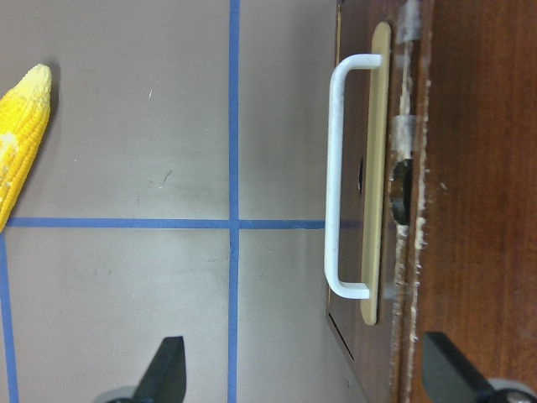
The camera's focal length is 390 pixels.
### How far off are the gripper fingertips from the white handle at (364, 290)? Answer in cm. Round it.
13 cm.

